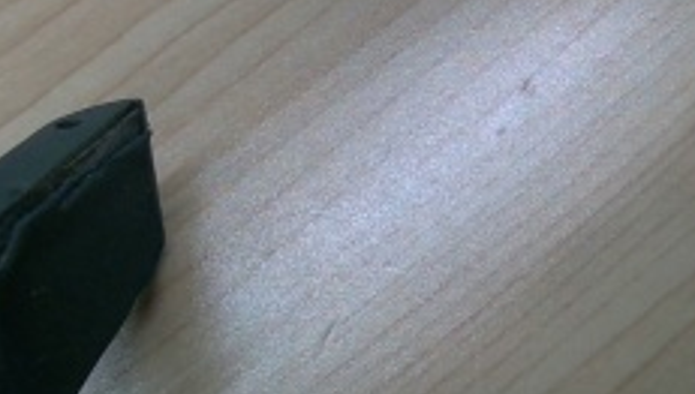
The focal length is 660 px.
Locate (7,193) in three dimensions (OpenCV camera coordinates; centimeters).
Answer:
(-3.3, 0.0, 6.7)

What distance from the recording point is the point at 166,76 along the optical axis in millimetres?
112

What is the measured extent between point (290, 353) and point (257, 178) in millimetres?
27

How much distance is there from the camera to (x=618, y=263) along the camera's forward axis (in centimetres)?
9.6

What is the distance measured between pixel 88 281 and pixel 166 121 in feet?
0.130

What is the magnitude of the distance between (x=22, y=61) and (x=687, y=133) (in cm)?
11.2

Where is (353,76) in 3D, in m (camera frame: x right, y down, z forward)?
(0.001, -0.020, 0.110)

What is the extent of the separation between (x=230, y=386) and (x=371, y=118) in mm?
45

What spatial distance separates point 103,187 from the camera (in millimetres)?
78

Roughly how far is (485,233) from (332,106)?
32 millimetres

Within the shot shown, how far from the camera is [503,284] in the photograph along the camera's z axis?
0.097 meters

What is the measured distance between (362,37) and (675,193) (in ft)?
0.189

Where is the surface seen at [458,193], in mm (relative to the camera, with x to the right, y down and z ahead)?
(18, -1, 102)

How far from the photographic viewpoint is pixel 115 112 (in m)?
0.082

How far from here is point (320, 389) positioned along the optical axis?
3.72 inches

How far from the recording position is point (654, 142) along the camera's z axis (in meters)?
0.102

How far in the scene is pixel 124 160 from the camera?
82mm

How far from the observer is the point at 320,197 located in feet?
0.338
